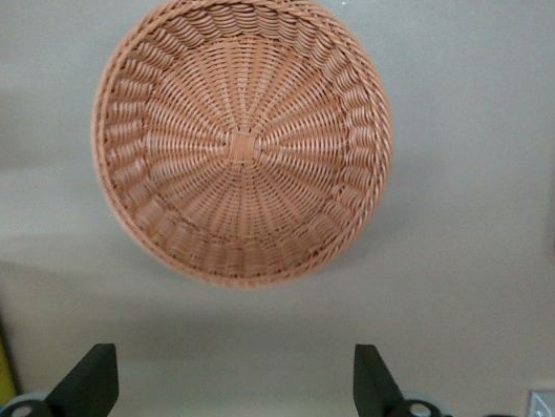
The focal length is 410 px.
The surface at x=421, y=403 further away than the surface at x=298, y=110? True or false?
false
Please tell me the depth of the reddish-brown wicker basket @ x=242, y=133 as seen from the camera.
432 millimetres
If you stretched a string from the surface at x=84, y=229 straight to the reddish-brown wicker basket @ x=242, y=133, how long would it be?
227 millimetres
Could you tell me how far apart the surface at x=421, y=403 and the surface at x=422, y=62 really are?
397 millimetres
